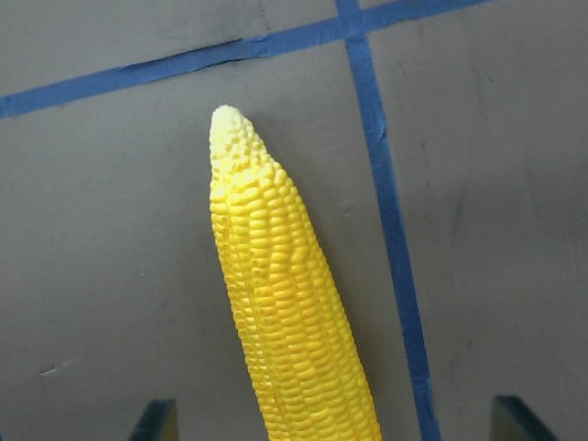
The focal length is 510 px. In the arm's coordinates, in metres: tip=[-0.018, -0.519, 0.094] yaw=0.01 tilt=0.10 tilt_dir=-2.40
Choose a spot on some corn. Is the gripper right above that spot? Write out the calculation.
Corn: pixel (310, 385)
Where the gripper would land: (329, 338)
Gap right in the image ≈ -0.007 m
Gap up in the image ≈ -0.019 m
Image right, in the arm's axes = (cos(yaw), sin(yaw)) = (cos(0.01), sin(0.01)) = (1.000, 0.010)
Image up, in the arm's axes = (-sin(yaw), cos(yaw)) = (-0.010, 1.000)
Move = gap right * image right + gap up * image up = -0.007 * (1.000, 0.010) + (-0.019) * (-0.010, 1.000) = (-0.007, -0.019) m
Target = tip + move = (-0.018, -0.519) + (-0.007, -0.019) = (-0.025, -0.538) m
Length of the move = sqrt((-0.007)^2 + (-0.019)^2) = 0.02025 m
Lined up (within 0.02 m)? 0.02025 >= 0.02, so no
